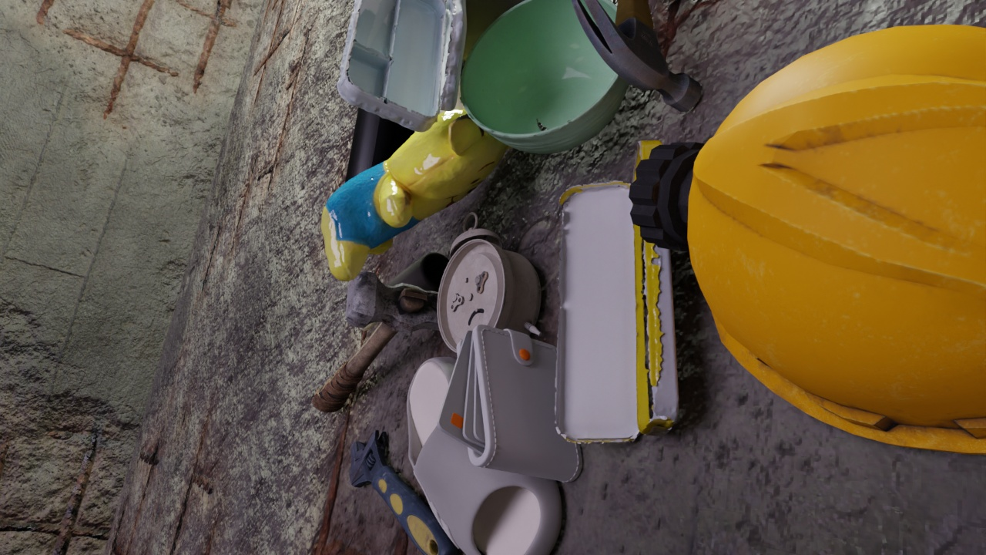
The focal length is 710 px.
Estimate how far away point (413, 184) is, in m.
0.654
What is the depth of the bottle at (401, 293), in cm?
83.2
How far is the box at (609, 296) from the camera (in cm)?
50.7
